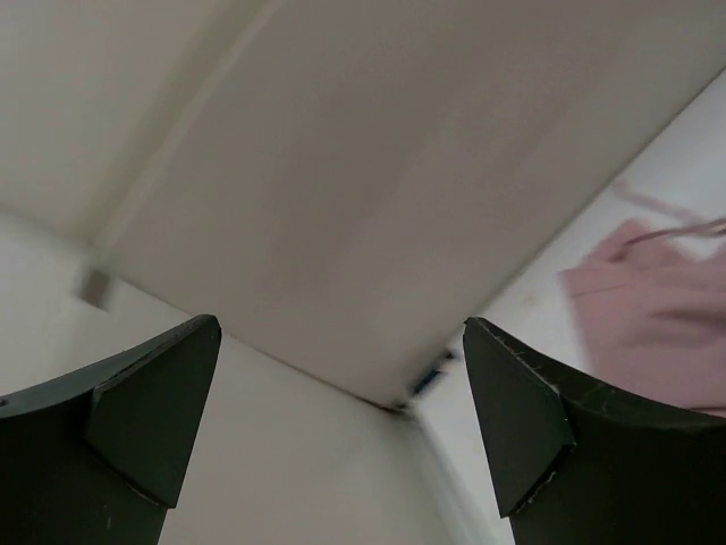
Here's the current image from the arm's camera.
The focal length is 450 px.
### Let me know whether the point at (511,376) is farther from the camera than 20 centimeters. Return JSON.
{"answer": false}

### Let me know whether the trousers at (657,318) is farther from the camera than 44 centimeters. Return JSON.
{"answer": true}

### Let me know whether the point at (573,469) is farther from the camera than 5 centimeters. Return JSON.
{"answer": true}

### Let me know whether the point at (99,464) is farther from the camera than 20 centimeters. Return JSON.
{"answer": false}

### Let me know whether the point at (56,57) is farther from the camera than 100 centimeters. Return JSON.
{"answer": false}

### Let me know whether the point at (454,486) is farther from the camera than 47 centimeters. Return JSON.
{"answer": true}

